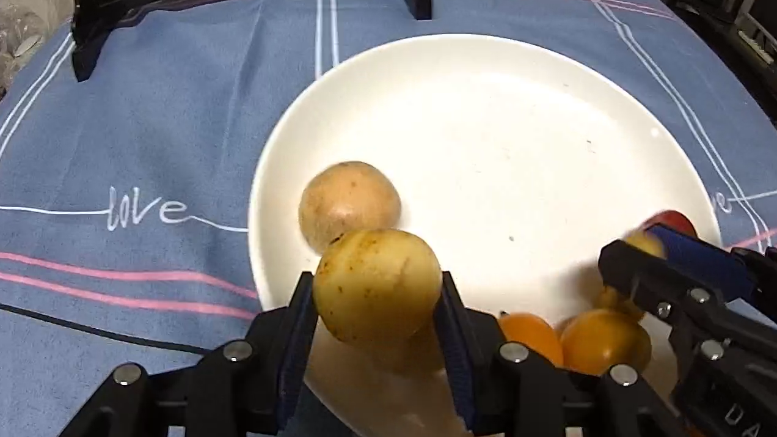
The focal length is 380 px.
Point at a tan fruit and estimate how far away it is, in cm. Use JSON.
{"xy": [348, 203], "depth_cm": 15.2}
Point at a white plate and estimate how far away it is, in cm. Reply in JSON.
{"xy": [495, 139], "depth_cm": 21.6}
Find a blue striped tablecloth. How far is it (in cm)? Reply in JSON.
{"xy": [98, 139], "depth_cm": 21.5}
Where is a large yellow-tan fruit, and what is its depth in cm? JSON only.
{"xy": [376, 289], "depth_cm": 9.6}
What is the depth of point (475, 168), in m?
0.203
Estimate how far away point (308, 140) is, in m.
0.188
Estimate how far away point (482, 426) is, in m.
0.065
